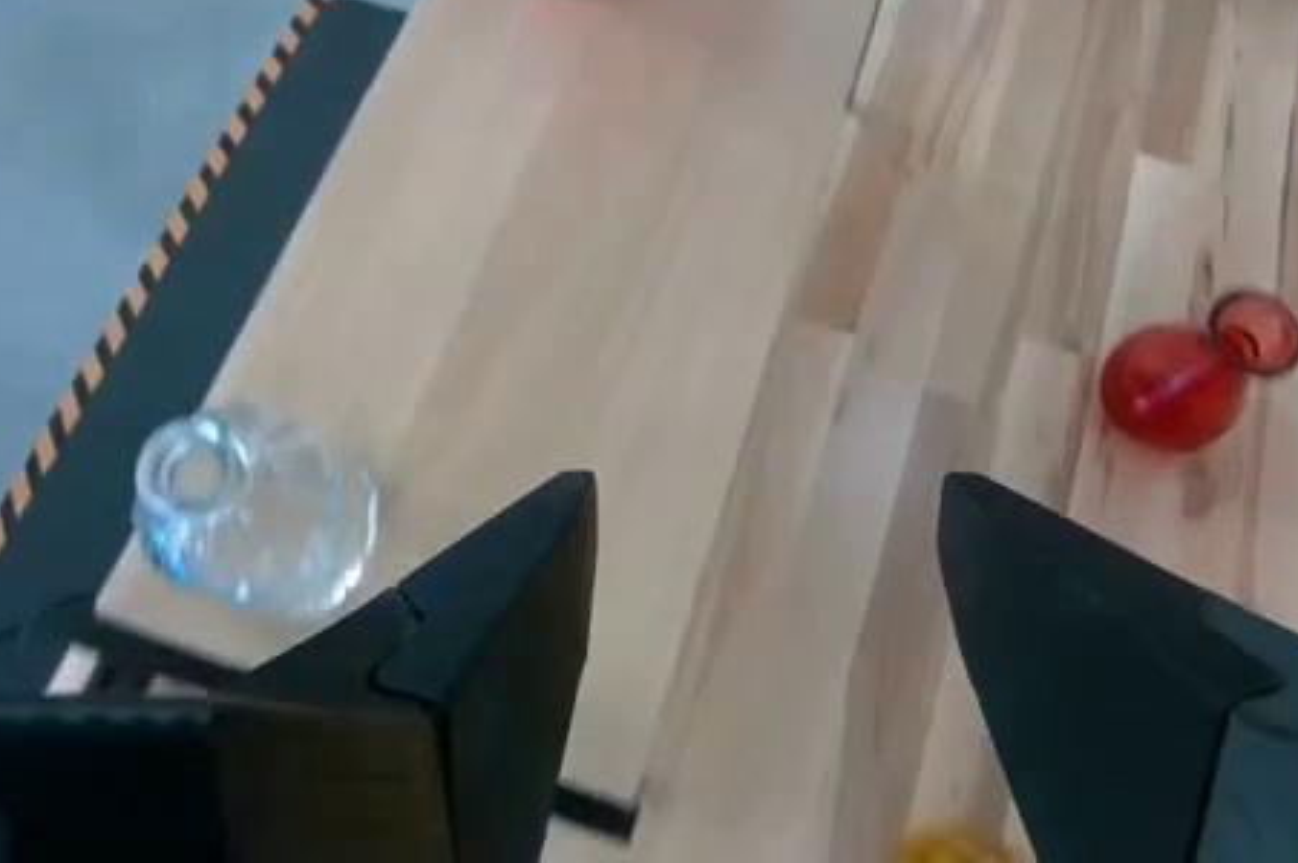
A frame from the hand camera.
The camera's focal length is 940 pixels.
width of the red vase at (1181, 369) more than 0.1 m? Reply YES or NO. -> NO.
Which lateral direction should the red vase be displaced in so that it is horizontally centred in the frame, the camera remaining stationary? -> Left.
